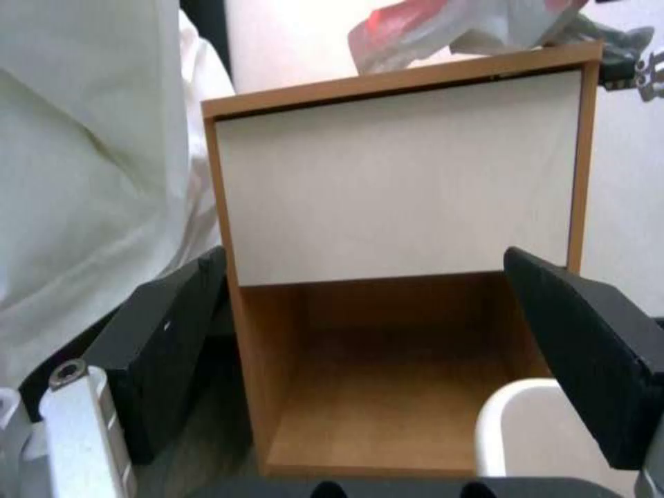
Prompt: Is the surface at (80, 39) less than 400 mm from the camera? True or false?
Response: true

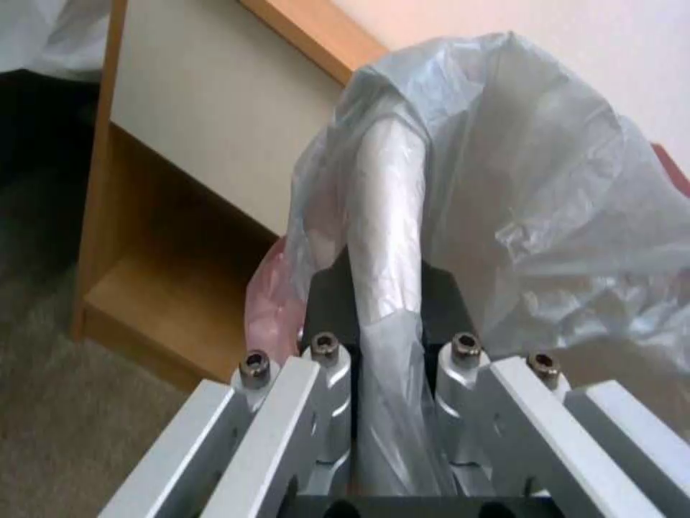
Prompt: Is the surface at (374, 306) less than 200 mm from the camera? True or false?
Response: true

